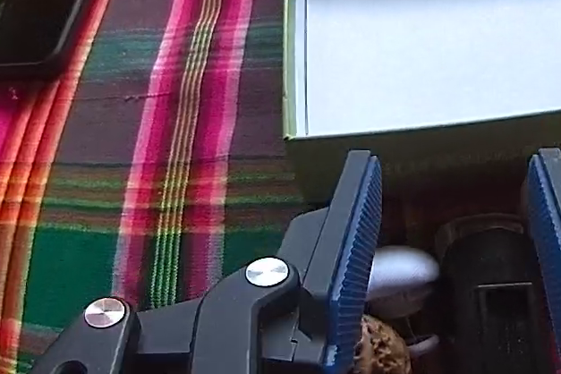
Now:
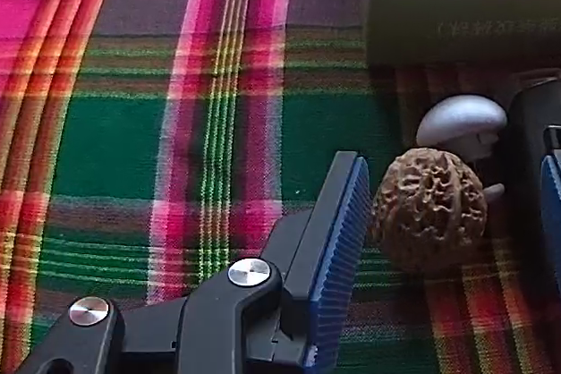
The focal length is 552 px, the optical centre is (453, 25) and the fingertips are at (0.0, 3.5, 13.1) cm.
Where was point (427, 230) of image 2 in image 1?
out of view
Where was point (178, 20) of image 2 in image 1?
[131, 148]
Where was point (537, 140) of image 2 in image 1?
[466, 300]
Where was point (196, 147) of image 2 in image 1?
[144, 285]
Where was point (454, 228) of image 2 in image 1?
out of view
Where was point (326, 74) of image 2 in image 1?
[265, 211]
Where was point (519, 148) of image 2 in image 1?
[450, 303]
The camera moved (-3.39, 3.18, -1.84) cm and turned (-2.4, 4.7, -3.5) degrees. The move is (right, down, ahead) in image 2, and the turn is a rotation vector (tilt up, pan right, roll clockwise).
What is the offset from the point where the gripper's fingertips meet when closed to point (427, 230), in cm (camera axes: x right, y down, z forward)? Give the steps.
Same point in image 1: out of view, so can't triangulate
Depth ≈ 12.2 cm
Right of the camera ≈ -0.6 cm
Down from the camera ≈ 4.8 cm
From the fingertips = (right, down, depth) − fingertips = (-0.6, 4.8, 12.2) − (0.0, 3.5, 13.1) = (-0.6, 1.3, -0.9) cm
Is that point where the fingertips would close? maybe
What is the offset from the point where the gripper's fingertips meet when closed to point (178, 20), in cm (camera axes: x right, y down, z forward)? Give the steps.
Same point in image 1: (131, 148)
Lens distortion: too large to triangulate
Depth ≈ 18.1 cm
Right of the camera ≈ -9.9 cm
Down from the camera ≈ -0.2 cm
From the fingertips = (right, down, depth) − fingertips = (-9.9, -0.2, 18.1) − (0.0, 3.5, 13.1) = (-9.9, -3.7, 5.0) cm
Is that point where the fingertips would close? no
